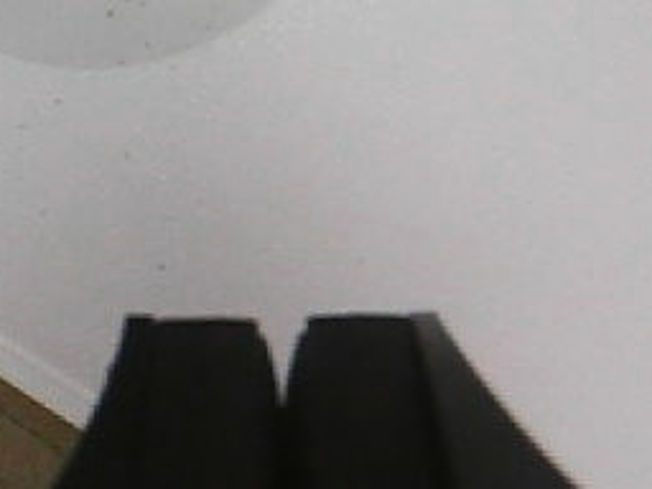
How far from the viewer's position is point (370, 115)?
39.2 cm

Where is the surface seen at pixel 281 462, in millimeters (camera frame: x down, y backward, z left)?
(17, -100, 4)

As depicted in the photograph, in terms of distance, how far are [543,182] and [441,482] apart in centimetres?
30.5

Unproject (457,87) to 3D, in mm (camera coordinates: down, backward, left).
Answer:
(-50, -398, -42)

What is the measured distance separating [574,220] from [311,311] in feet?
0.28

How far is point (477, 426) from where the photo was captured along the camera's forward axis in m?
0.10

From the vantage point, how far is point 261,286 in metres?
0.38

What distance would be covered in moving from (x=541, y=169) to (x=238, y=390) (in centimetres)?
30.0

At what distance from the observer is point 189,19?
0.40 m

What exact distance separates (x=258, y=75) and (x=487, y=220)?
84mm

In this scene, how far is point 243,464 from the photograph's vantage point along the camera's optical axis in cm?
9.5

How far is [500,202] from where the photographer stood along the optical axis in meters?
0.39

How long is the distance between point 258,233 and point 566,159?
9.9cm

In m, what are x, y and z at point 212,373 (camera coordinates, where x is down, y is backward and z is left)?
(0.011, -0.106, 0.009)

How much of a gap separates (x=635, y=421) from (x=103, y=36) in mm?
196

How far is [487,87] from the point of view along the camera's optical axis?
399 millimetres

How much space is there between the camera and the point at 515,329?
37.9 cm

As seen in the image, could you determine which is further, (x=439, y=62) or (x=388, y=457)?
(x=439, y=62)

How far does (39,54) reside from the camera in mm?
386

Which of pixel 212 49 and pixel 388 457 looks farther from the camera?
pixel 212 49
